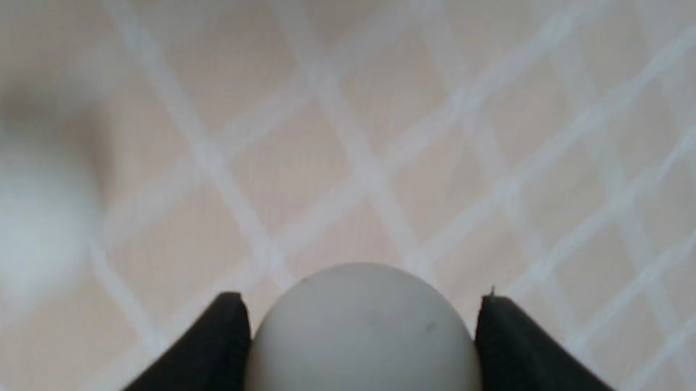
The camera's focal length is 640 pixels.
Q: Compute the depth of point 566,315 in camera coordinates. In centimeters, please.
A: 29.5 centimeters
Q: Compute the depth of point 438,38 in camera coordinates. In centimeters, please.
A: 24.4 centimeters
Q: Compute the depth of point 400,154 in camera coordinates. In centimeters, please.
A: 24.9 centimeters
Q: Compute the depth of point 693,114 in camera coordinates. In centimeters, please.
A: 29.9 centimeters
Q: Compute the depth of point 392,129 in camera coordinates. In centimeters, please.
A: 24.6 centimeters
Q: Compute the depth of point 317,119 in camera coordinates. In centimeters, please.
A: 23.4 centimeters
